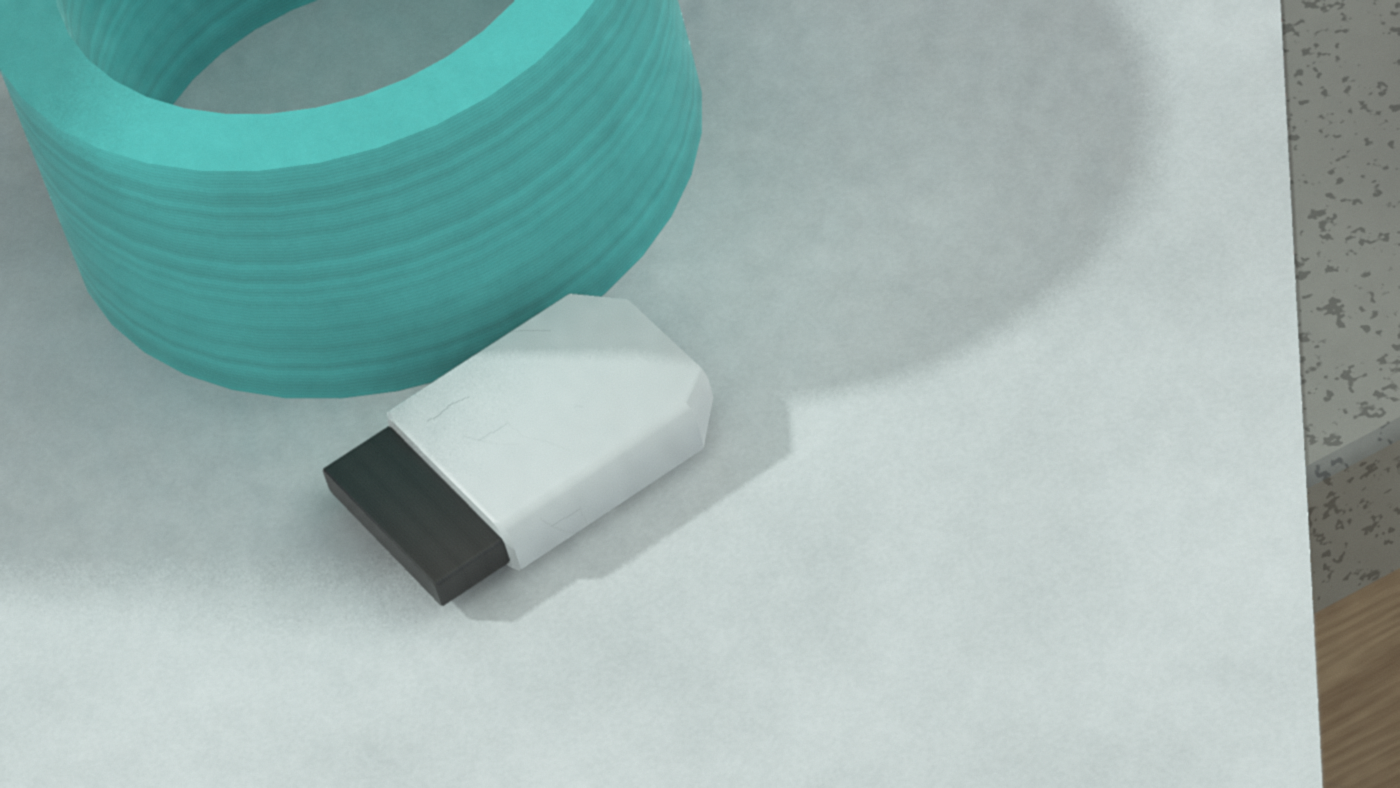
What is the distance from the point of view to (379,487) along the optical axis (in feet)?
2.639

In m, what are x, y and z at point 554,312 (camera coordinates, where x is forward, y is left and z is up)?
(0.818, 0.021, 0.012)

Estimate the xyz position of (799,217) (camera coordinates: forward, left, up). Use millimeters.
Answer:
(835, -15, 26)

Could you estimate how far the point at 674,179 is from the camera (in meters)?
0.839

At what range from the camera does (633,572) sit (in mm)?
795

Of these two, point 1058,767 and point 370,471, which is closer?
point 1058,767

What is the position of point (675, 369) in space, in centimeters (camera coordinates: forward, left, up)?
(80.7, 0.3, 0.3)

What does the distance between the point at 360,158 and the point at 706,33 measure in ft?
0.293

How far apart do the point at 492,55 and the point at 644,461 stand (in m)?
0.061

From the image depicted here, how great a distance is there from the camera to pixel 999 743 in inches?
30.02

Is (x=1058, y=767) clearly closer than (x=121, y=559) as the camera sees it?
Yes

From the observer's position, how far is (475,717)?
0.783 metres

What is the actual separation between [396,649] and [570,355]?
0.051 metres

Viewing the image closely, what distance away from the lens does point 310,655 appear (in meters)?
0.796

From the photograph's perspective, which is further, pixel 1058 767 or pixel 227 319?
pixel 227 319

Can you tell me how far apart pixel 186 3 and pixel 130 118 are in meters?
0.069

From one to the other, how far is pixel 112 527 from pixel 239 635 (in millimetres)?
31

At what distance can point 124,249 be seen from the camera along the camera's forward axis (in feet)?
2.693

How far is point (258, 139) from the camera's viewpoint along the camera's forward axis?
0.798 metres

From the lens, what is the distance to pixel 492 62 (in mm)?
799

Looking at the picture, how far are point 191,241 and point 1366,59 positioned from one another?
0.570ft
